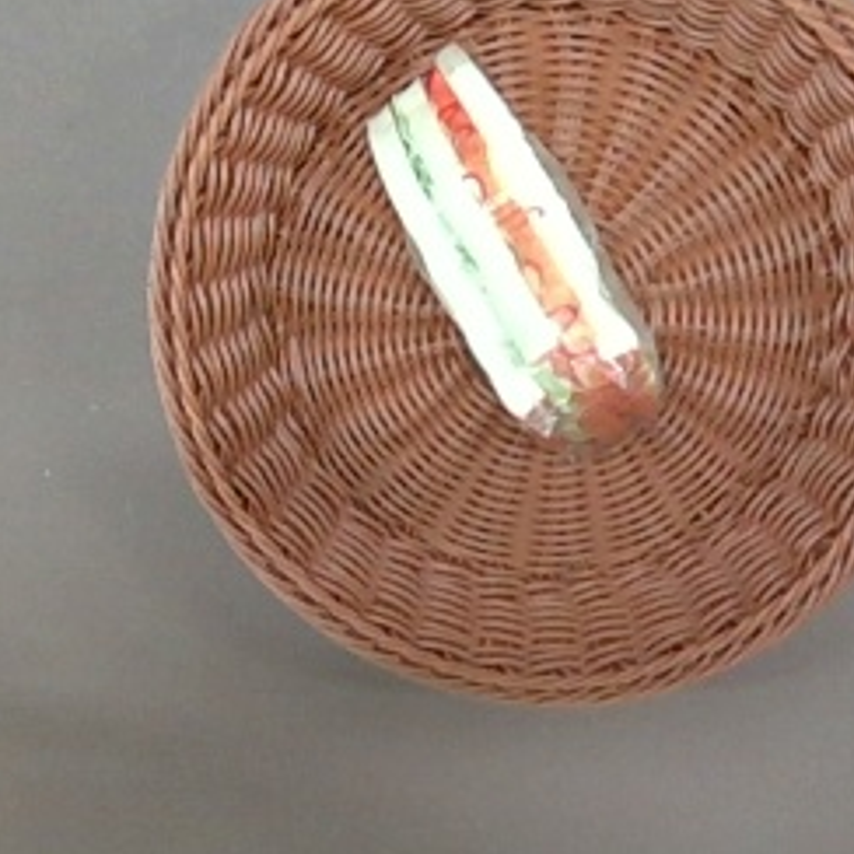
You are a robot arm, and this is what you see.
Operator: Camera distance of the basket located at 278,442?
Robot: 537 millimeters
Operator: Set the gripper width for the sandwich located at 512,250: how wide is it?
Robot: 52 millimeters
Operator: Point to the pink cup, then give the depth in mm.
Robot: Not found
